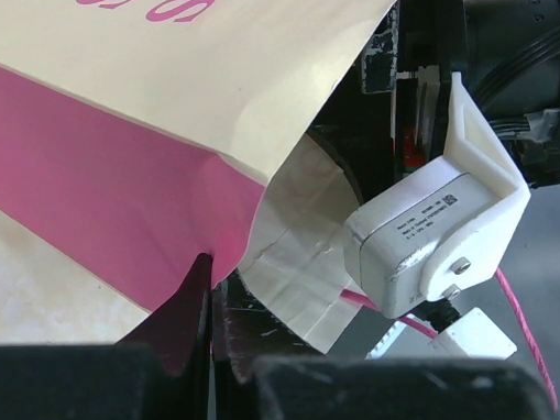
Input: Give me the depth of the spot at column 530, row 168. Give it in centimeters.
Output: Approximately 20.7 cm.
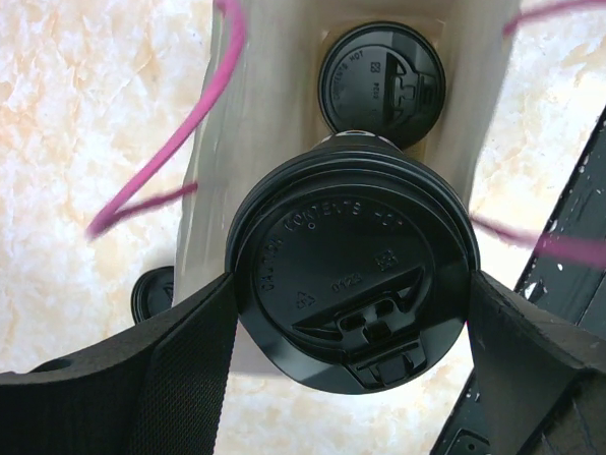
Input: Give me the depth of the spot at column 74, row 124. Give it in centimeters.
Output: Approximately 53.8 cm.
